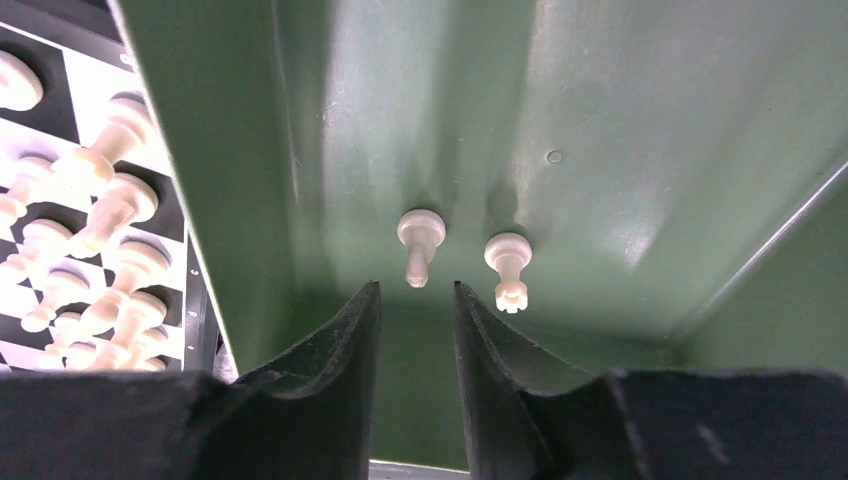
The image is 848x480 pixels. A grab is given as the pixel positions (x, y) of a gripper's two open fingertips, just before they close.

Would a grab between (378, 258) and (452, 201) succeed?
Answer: Yes

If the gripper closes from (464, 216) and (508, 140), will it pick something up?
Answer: No

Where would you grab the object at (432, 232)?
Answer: [[401, 261], [429, 200]]

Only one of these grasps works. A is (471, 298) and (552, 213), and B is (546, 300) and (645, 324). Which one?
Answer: A

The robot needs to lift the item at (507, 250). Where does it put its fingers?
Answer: [[463, 261], [553, 253]]

